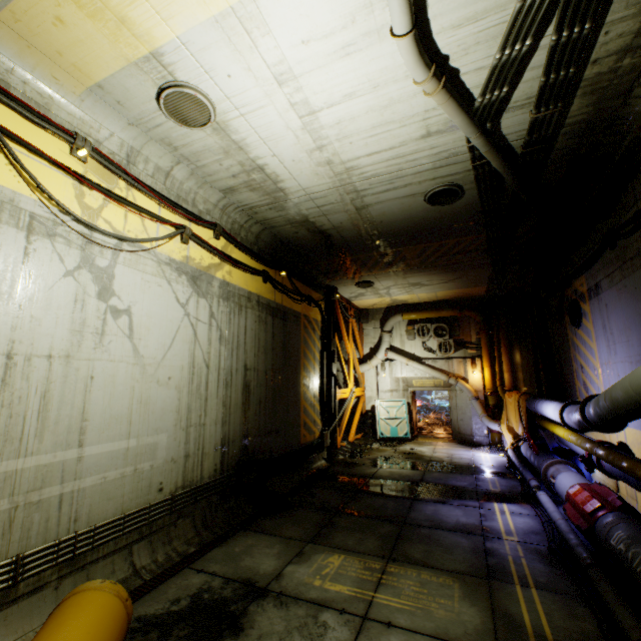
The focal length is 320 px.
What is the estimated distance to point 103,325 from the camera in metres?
4.98

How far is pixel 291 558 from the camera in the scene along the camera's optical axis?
546 centimetres

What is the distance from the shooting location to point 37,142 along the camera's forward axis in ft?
14.3

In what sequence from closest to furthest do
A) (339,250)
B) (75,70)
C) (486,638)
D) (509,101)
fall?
(486,638)
(75,70)
(509,101)
(339,250)

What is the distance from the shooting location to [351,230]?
9109 millimetres

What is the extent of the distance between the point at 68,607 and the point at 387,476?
8629 millimetres

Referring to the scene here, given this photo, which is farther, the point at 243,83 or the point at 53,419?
the point at 243,83

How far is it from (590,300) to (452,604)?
7.55 m

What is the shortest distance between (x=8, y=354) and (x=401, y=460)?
1185cm

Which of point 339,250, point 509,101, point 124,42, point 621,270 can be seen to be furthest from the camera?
point 339,250

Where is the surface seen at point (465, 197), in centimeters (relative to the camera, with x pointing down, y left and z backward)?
(-288, -340, -752)

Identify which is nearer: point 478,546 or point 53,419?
point 53,419

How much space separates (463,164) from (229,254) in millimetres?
5540

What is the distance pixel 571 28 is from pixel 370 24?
2.39 m

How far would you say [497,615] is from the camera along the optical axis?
4.08 m

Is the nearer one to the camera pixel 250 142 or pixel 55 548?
pixel 55 548

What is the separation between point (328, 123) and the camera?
5.33 meters

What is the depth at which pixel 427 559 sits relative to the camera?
5387 millimetres

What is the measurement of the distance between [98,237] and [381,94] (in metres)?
4.86

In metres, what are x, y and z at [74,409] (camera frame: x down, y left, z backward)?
(1.25, 3.46, -4.52)

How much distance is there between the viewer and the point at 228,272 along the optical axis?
789 cm

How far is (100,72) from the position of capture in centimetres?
442

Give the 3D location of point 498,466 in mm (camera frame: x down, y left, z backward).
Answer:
(5101, -6223, -11219)
